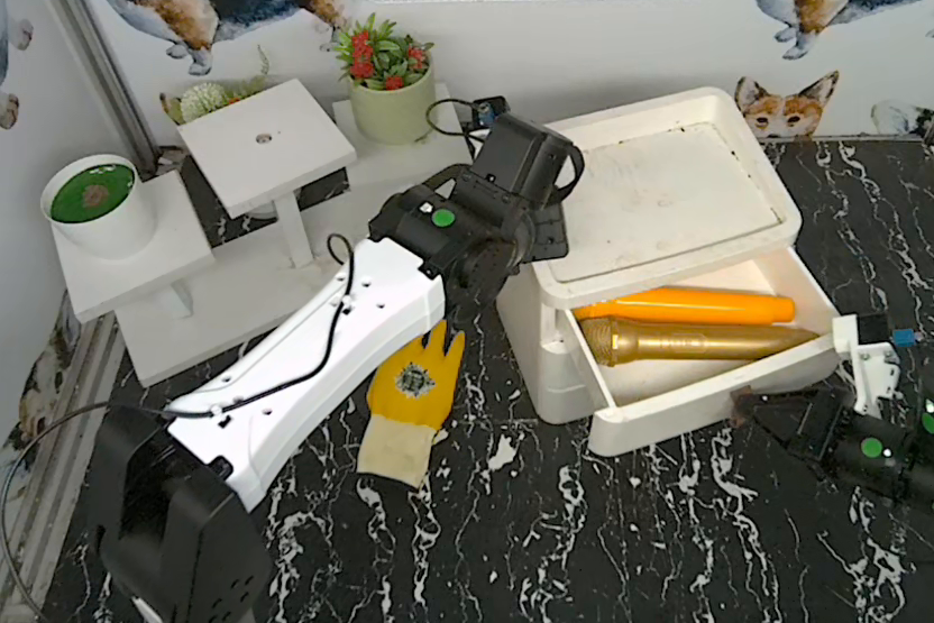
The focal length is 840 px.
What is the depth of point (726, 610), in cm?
83.3
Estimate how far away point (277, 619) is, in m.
0.826
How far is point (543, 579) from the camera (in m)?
0.849
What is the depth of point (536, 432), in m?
0.952
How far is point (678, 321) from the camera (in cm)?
82.9
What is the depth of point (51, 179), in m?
0.884
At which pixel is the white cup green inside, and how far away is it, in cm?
(101, 202), 86.9 cm
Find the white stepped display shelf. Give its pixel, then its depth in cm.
(165, 299), 100.5 cm
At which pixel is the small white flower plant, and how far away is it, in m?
(199, 99), 1.069 m
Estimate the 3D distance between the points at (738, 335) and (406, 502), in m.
0.394
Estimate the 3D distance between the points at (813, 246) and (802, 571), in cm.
44.0
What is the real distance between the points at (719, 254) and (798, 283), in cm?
8.9
